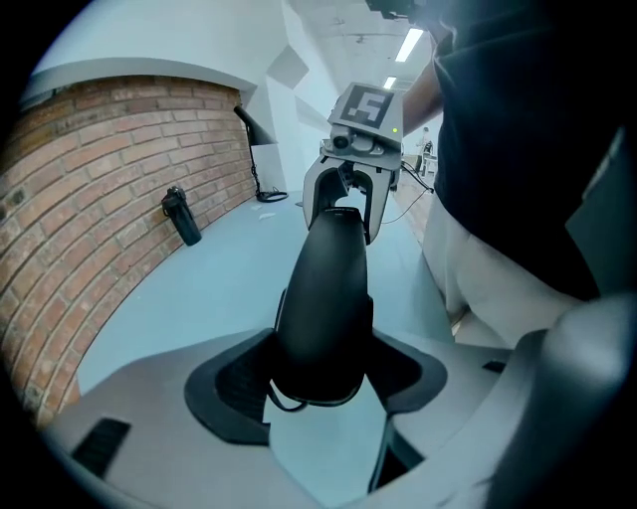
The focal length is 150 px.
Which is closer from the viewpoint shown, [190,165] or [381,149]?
[381,149]

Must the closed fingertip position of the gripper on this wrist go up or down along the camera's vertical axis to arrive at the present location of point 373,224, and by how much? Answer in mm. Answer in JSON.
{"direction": "up", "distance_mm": 88}

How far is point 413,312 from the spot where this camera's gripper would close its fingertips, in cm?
17.7

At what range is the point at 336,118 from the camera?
0.143 m

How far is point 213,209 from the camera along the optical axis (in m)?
0.615

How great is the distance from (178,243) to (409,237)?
2.614 feet

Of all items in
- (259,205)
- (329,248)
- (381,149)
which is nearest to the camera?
(329,248)

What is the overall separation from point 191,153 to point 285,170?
533 mm

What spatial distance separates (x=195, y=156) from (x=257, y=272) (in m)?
0.616

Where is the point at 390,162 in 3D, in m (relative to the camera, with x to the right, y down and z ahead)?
(0.088, -0.111, 0.155)

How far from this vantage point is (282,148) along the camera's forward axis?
2.606 feet

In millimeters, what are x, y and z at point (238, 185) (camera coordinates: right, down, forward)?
(-446, -389, 748)

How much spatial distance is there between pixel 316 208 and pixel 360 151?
9.1 centimetres

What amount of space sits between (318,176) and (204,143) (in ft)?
2.329

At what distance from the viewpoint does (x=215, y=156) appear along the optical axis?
1.856ft

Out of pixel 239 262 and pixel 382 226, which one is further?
pixel 382 226

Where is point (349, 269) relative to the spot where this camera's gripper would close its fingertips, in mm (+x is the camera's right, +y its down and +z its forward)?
(17, -41, 6)

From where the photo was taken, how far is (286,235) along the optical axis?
1.451 feet

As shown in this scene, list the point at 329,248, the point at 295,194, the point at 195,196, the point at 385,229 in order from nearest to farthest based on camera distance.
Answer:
the point at 329,248 → the point at 385,229 → the point at 195,196 → the point at 295,194

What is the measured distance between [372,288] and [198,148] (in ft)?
2.738

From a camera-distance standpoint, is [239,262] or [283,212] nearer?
[239,262]

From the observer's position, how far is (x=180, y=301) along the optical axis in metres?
0.263

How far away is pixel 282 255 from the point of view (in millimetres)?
364

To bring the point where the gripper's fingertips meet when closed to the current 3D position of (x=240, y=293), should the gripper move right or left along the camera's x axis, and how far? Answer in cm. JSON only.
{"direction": "left", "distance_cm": 16.3}

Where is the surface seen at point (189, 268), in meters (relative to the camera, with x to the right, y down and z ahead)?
(-0.368, 0.043, 0.355)

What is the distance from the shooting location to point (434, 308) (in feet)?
0.663

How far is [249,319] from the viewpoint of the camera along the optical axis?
22.9cm
